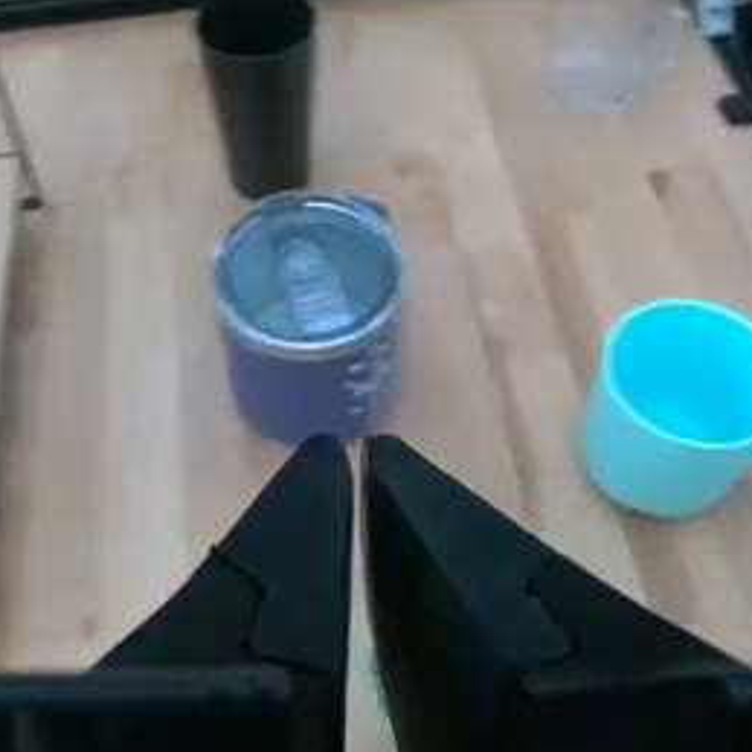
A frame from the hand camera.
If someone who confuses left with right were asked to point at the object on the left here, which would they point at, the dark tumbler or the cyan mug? the cyan mug
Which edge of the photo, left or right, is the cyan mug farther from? left
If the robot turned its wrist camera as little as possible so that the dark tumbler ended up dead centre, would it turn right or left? left
